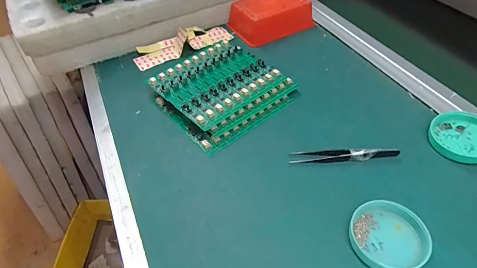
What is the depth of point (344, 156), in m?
0.351
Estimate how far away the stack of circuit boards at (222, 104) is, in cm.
43.4
